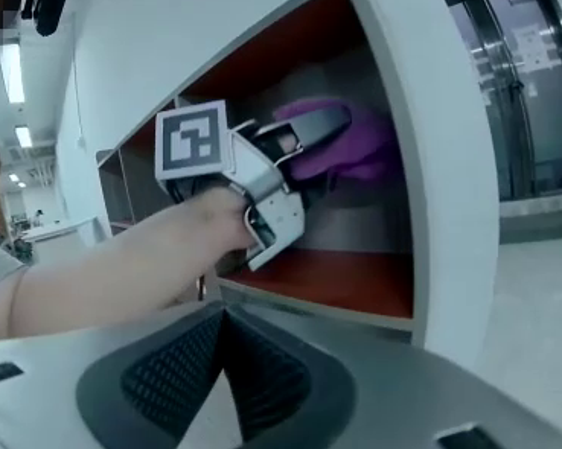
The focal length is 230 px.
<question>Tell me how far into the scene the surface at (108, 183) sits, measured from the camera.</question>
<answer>639 millimetres</answer>
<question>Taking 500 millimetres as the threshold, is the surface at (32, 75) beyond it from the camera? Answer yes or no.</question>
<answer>yes</answer>
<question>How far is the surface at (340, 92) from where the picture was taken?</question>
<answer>273 millimetres</answer>
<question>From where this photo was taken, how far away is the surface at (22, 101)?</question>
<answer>1267 millimetres</answer>
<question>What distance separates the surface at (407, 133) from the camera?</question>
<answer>138 millimetres</answer>
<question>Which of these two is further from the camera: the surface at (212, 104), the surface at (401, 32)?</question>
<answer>the surface at (401, 32)</answer>
